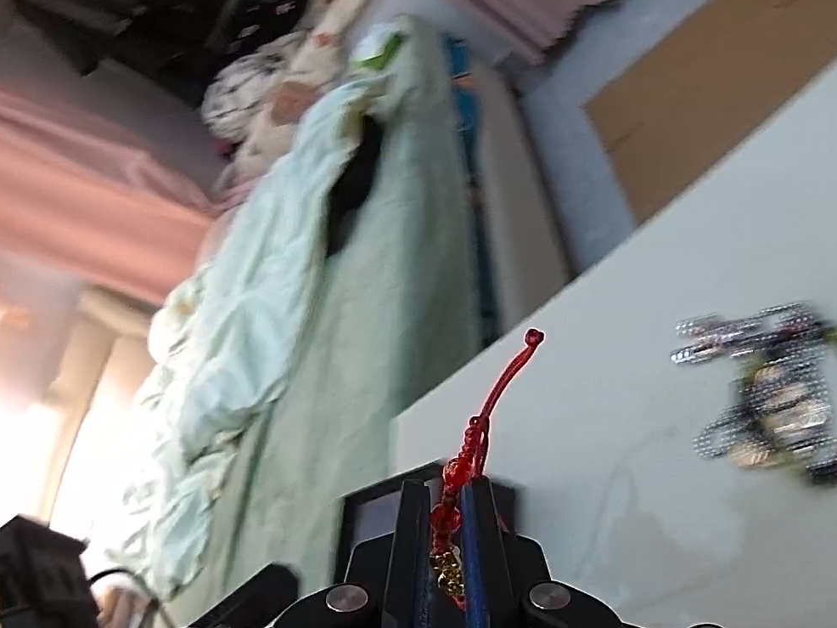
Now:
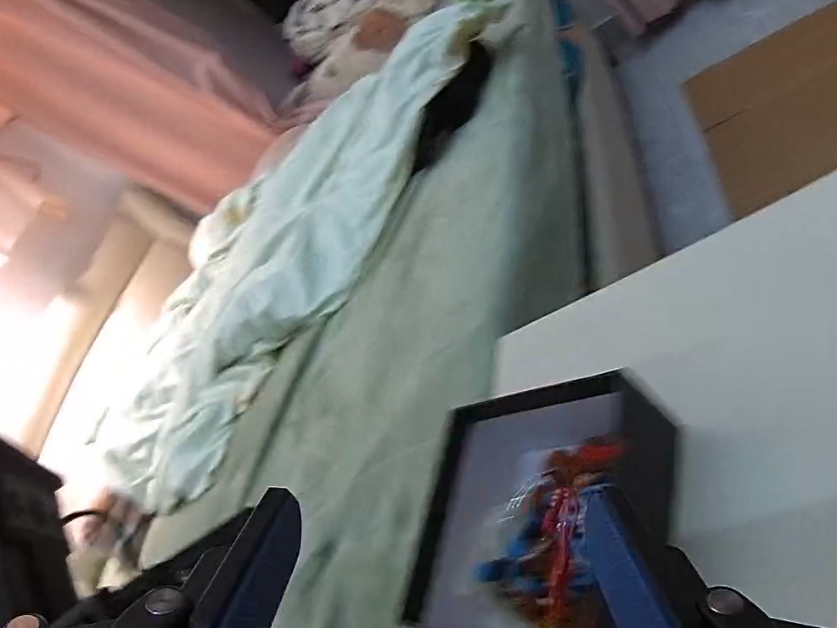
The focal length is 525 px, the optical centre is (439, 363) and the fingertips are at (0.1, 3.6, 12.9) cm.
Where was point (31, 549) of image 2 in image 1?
[67, 619]
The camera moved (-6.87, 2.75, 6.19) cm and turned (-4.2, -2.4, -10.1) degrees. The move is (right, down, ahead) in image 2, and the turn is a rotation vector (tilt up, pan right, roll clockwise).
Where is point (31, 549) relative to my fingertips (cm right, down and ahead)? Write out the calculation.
In image 1: (67, 619)
Lens distortion: too large to triangulate
Depth ~ 16.3 cm
Right of the camera ~ -17.4 cm
Down from the camera ~ 8.0 cm
From the fingertips = (right, down, depth) - fingertips = (-17.4, 8.0, 16.3) - (0.1, 3.6, 12.9) = (-17.5, 4.4, 3.4) cm
Between the fingers? no
